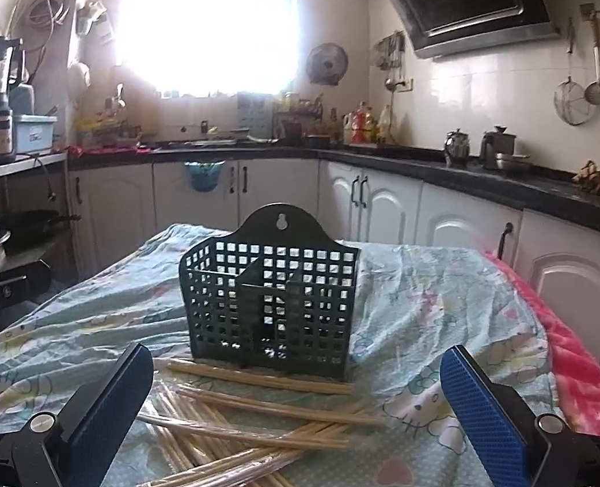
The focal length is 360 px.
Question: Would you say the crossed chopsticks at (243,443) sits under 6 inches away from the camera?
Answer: nope

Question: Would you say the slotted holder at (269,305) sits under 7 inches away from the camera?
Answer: nope

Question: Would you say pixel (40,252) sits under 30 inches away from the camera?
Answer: nope

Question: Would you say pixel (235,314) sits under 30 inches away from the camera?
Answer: yep

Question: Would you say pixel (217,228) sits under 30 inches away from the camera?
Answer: nope

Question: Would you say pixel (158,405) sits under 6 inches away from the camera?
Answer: nope

